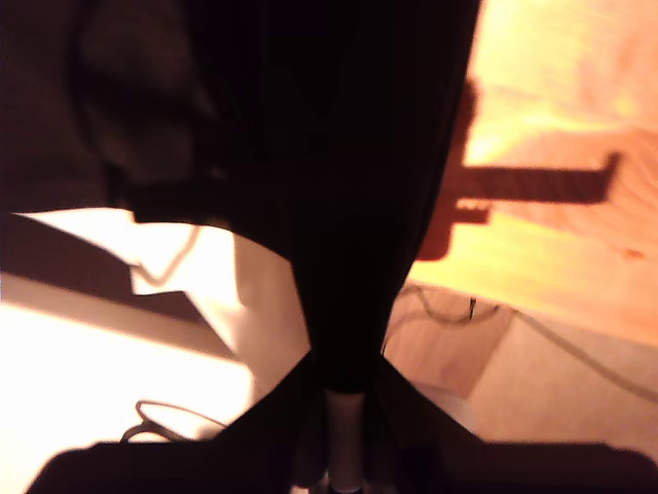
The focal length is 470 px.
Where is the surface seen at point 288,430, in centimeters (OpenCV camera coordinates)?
(-0.8, 3.2, 8.0)

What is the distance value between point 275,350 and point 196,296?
0.150ft

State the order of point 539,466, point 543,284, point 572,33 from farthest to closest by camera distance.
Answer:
point 543,284 → point 572,33 → point 539,466

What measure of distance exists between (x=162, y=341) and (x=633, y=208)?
215 mm

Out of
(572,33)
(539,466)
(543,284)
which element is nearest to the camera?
(539,466)

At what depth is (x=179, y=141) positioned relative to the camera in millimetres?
173

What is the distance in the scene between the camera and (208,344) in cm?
23.3

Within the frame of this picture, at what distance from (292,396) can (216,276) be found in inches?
4.79

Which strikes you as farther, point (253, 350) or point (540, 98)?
point (253, 350)

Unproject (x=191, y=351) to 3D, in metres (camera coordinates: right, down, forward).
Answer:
(-0.073, 0.053, 0.237)

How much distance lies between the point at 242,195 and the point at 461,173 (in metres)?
0.083

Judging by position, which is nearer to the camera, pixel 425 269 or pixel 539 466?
pixel 539 466

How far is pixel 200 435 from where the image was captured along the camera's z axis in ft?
0.907

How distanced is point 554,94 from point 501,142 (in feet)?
0.071

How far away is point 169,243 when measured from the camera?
0.651 ft

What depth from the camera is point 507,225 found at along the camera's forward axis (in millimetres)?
181

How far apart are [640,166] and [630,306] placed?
0.064 meters

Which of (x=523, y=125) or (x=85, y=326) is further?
(x=85, y=326)

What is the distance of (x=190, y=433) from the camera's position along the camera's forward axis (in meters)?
0.276

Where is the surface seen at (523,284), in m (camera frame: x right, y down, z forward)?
(0.078, 0.016, 0.195)

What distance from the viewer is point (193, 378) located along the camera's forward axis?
249 millimetres

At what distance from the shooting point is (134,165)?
18.0cm

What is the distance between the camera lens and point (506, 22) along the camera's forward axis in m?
0.142
